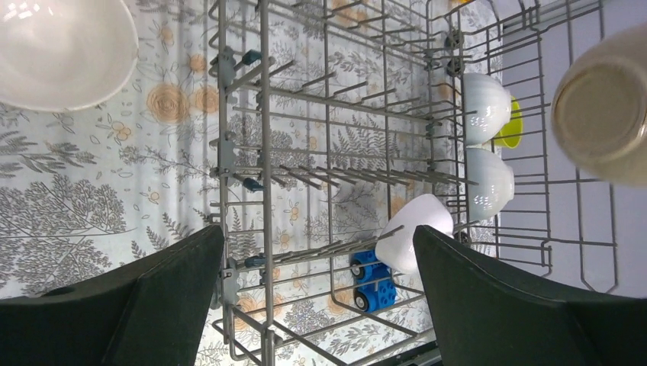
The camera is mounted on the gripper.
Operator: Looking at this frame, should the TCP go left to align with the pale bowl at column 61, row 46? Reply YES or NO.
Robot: YES
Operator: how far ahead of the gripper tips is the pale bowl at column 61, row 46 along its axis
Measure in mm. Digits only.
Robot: 186
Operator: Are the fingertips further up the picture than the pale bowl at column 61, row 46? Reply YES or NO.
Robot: NO
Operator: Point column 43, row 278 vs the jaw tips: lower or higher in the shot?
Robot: lower
